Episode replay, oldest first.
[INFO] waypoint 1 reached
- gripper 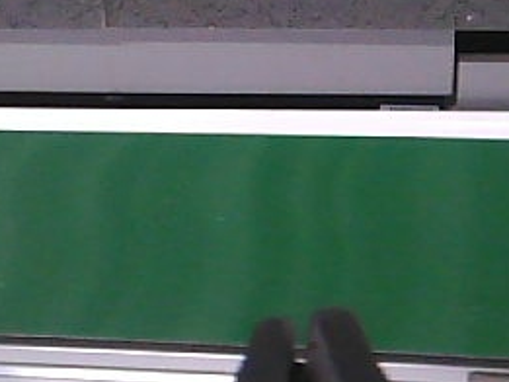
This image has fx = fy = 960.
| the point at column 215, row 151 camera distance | 42.4cm |
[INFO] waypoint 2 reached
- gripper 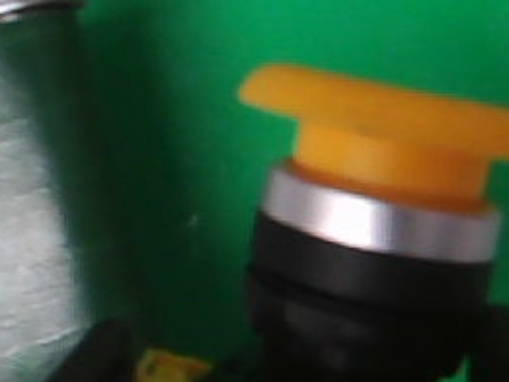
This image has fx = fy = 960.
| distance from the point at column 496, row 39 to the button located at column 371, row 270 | 18.4cm |
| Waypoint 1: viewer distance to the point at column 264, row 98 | 63.7cm |
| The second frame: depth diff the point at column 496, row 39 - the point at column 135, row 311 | 6.6cm |
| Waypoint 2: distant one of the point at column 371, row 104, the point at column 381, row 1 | The point at column 381, row 1 |
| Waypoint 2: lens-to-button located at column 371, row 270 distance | 10.1cm |
